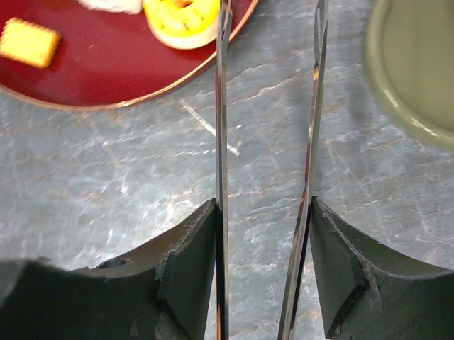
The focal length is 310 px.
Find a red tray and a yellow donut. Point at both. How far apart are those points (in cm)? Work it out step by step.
Red tray: at (115, 67), depth ~ 26.5 cm
Yellow donut: at (181, 19), depth ~ 23.4 cm
Gap in the image plane ~ 7.2 cm
Depth gap = 26.5 - 23.4 = 3.1 cm
Distance = sqrt(gap in the image plane**2 + depth gap**2) = sqrt(7.2**2 + 3.1**2) = 7.8 cm
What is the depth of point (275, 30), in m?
0.263
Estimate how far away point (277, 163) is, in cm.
25.4
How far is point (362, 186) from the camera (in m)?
0.248
